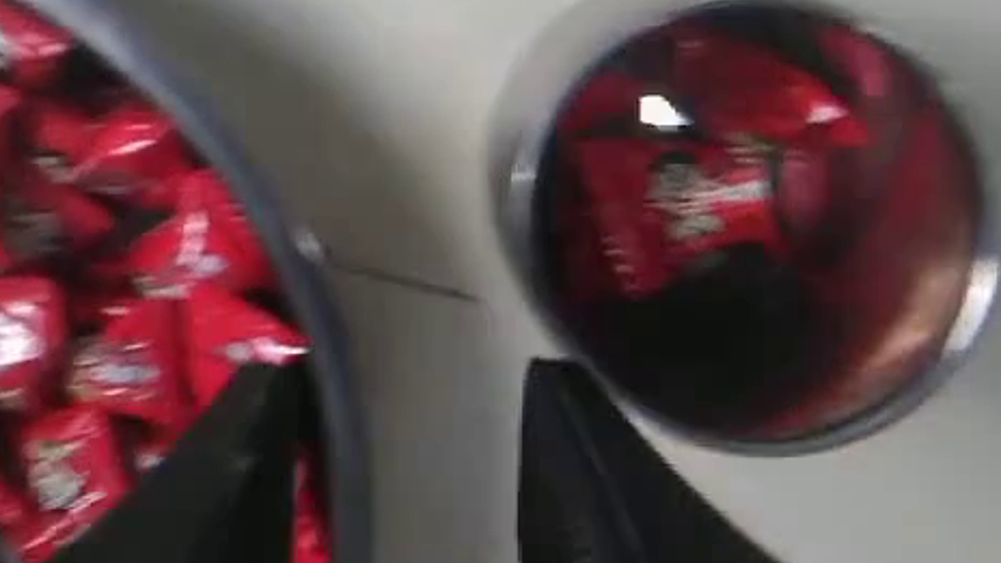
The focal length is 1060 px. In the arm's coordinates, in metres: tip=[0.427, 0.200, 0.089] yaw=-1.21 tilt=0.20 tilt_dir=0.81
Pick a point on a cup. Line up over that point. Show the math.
Cup: pixel (954, 326)
Going straight down, the gripper lands at: (450, 213)
Gap right in the picture ≈ 0.073 m
Gap up in the picture ≈ 0.004 m
Picture right, in the arm's axes = (cos(yaw), sin(yaw)) = (cos(-1.21), sin(-1.21)) = (0.353, -0.936)
Picture up, in the arm's axes = (-sin(yaw), cos(yaw)) = (0.936, 0.353)
Move = gap right × picture right + gap up × picture up = 0.073 × (0.353, -0.936) + 0.004 × (0.936, 0.353) = (0.030, -0.067) m
New position = tip + move = (0.427, 0.200) + (0.030, -0.067) = (0.457, 0.133) m
Length of the move = √(0.030² + (-0.067)²) = 0.073 m
Lined up already (within 0.02 m)? 0.073 ≥ 0.02, so no
